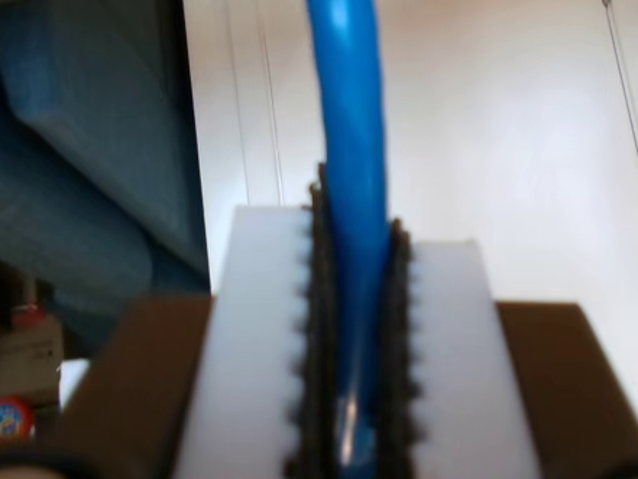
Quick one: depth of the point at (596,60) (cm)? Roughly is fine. Roughly 173cm
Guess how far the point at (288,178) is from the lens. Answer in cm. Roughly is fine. Roughly 177cm
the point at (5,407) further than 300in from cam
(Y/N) N
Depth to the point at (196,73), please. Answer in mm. Roughly 1855mm
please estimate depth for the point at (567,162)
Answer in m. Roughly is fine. Roughly 1.69m
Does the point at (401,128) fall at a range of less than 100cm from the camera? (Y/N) N
